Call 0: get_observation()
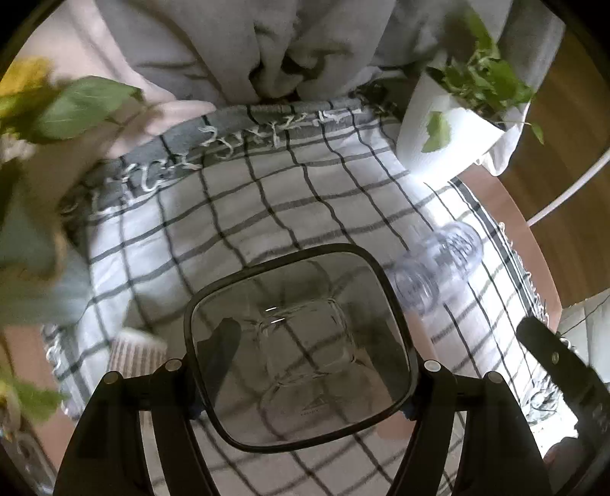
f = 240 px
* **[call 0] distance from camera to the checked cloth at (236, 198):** 25.5 centimetres
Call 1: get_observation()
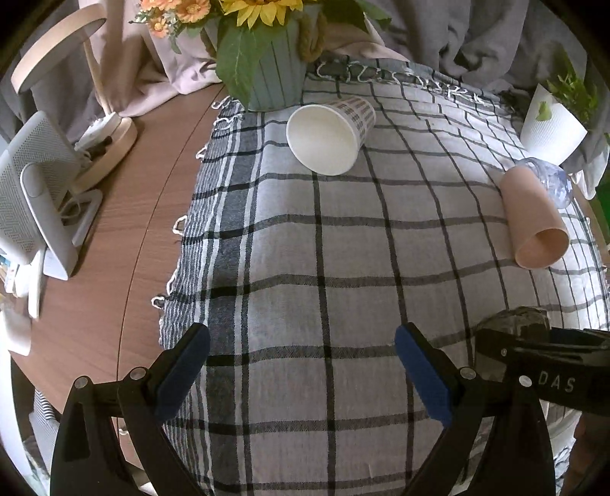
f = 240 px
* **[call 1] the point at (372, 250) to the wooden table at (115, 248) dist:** 26.9 centimetres
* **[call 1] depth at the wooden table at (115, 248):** 20.2 centimetres
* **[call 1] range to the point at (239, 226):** 19.7 centimetres
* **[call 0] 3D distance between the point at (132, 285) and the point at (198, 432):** 16.5 centimetres
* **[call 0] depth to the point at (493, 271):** 27.7 centimetres
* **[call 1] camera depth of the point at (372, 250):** 18.3 centimetres
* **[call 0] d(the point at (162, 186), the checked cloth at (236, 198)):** 10.3 centimetres
